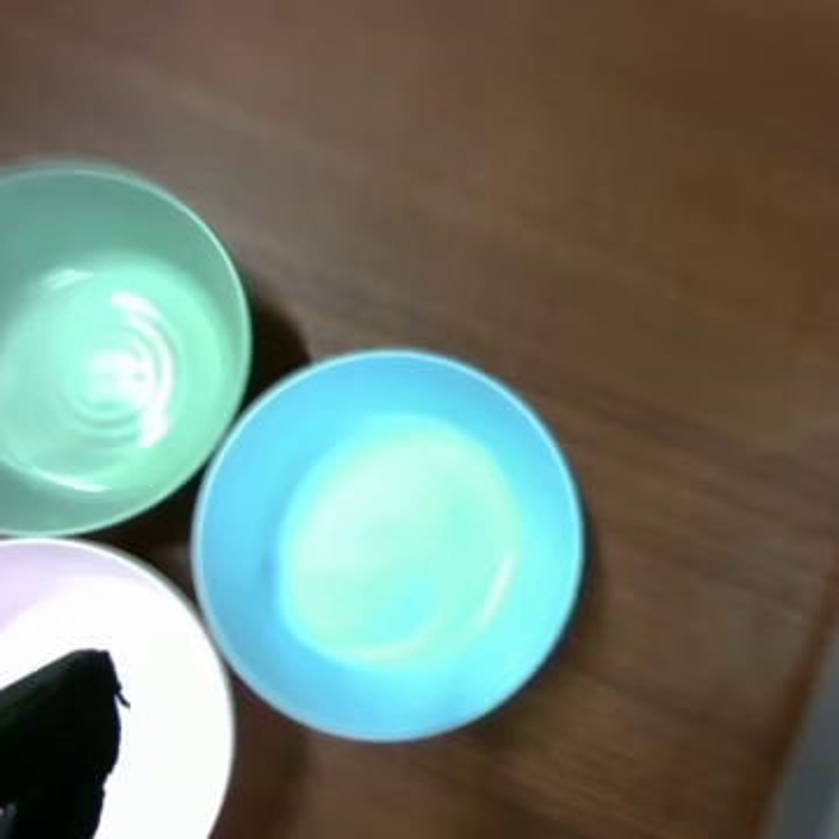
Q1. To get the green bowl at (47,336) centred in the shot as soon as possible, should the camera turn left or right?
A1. left

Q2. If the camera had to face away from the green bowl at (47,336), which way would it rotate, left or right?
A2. right

